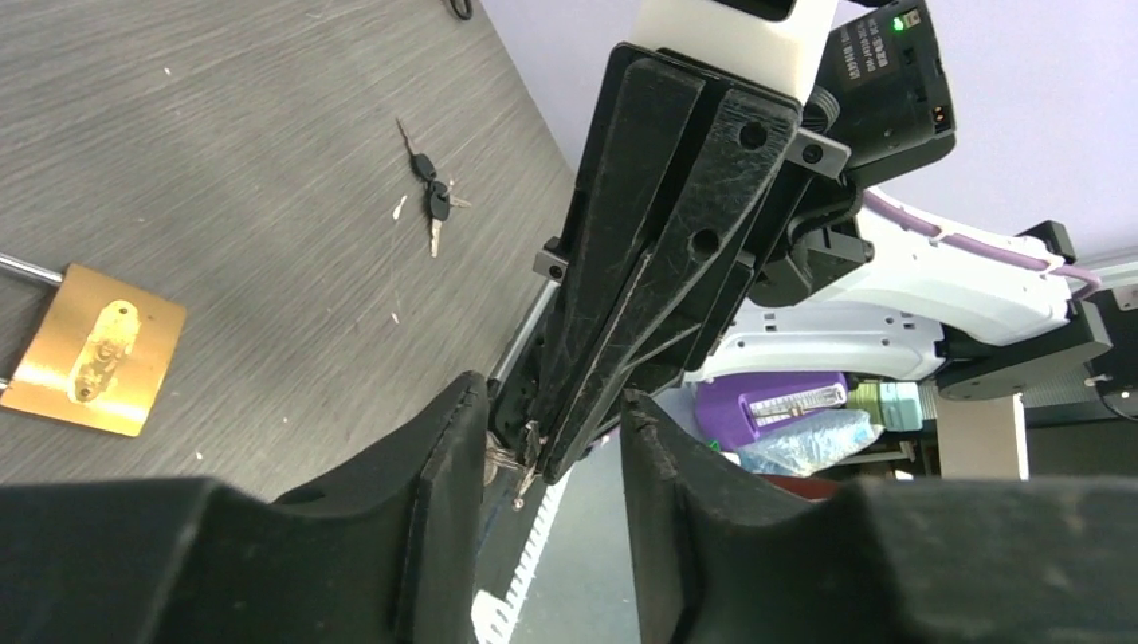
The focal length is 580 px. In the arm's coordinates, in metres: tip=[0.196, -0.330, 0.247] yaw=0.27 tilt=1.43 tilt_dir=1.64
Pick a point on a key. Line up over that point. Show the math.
Key: pixel (424, 171)
Going straight down, the gripper lands at: (152, 489)
Gap right in the image ≈ 0.121 m
Gap up in the image ≈ 0.272 m
Image right, in the arm's axes = (cos(yaw), sin(yaw)) = (cos(0.27), sin(0.27)) = (0.964, 0.267)
Image up, in the arm's axes = (-sin(yaw), cos(yaw)) = (-0.267, 0.964)
Move = gap right × image right + gap up × image up = 0.121 × (0.964, 0.267) + 0.272 × (-0.267, 0.964) = (0.044, 0.295) m
Goal = tip + move = (0.196, -0.330) + (0.044, 0.295) = (0.240, -0.035) m
Distance to move = √(0.044² + 0.295²) = 0.298 m
Lined up to begin with (within 0.02 m)? 0.298 ≥ 0.02, so no
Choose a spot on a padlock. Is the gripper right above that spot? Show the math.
Padlock: pixel (89, 376)
Going straight down, the gripper lands at: (152, 489)
Gap right in the image ≈ -0.043 m
Gap up in the image ≈ 0.039 m
Image right, in the arm's axes = (cos(yaw), sin(yaw)) = (cos(0.27), sin(0.27)) = (0.964, 0.267)
Image up, in the arm's axes = (-sin(yaw), cos(yaw)) = (-0.267, 0.964)
Move = gap right × image right + gap up × image up = -0.043 × (0.964, 0.267) + 0.039 × (-0.267, 0.964) = (-0.052, 0.026) m
Goal = tip + move = (0.196, -0.330) + (-0.052, 0.026) = (0.144, -0.304) m
Distance to move = √((-0.052)² + 0.026²) = 0.058 m
Lined up (within 0.02 m)? 0.058 ≥ 0.02, so no
